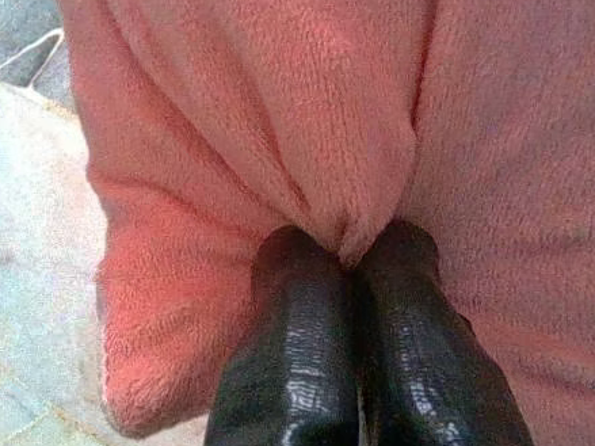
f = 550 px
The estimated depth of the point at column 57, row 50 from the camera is 0.515 m.
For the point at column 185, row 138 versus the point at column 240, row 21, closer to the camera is the point at column 240, row 21.
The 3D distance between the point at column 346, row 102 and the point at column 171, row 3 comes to 0.032 m.
